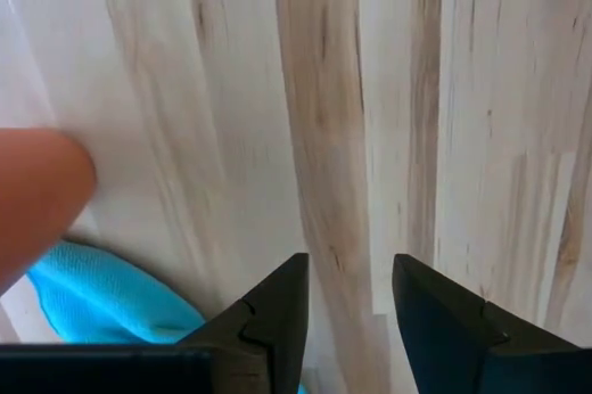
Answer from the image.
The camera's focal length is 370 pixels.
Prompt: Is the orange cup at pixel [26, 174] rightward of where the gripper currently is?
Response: No.

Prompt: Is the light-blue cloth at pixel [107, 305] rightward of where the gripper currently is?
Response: No.

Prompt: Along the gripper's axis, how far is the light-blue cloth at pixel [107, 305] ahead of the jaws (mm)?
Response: 101

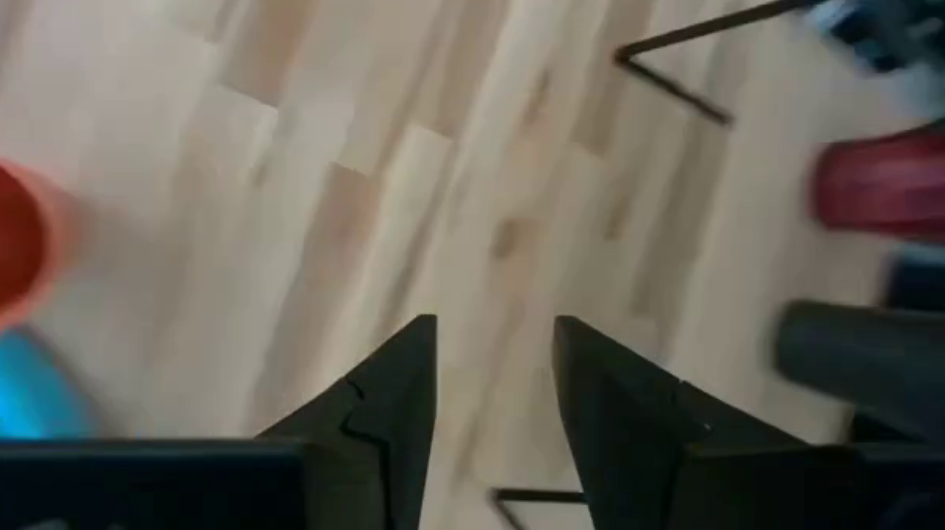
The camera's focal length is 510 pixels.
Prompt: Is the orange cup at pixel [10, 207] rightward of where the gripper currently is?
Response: No.

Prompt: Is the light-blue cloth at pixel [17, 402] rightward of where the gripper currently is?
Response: No.

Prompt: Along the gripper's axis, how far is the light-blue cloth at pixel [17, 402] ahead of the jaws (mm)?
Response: 123

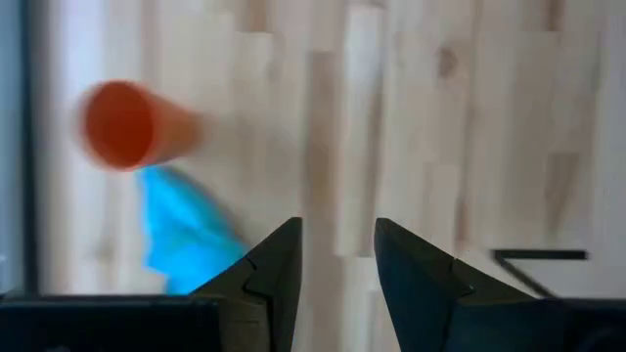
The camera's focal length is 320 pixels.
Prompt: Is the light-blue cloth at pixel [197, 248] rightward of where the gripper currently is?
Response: No.

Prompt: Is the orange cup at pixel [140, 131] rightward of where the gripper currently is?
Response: No.

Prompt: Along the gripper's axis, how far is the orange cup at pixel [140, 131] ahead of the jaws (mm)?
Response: 238

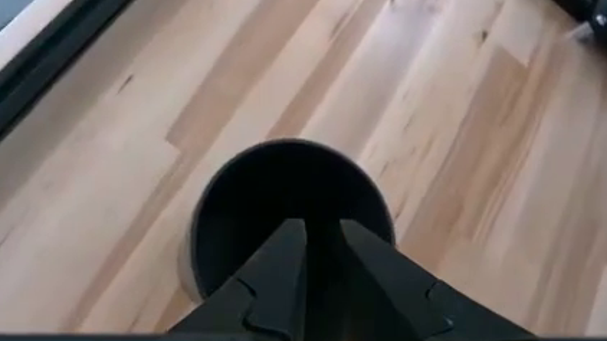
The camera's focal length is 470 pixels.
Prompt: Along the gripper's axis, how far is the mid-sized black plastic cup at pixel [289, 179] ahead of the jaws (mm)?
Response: 74

